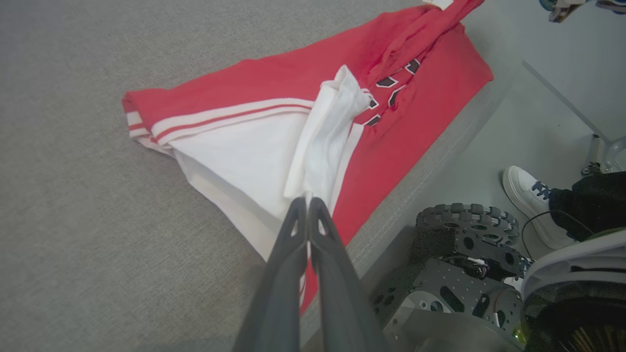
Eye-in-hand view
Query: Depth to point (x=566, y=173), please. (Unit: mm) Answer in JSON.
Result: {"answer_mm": 880}
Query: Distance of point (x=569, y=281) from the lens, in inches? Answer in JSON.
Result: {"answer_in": 7.8}
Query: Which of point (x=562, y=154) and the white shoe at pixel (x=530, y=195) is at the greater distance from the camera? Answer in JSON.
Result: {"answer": "point (x=562, y=154)"}
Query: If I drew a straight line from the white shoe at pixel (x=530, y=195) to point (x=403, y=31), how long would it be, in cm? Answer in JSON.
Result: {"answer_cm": 70.1}
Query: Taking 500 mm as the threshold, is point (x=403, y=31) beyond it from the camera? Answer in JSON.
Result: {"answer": false}
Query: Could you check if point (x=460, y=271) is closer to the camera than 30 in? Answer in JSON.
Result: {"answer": true}
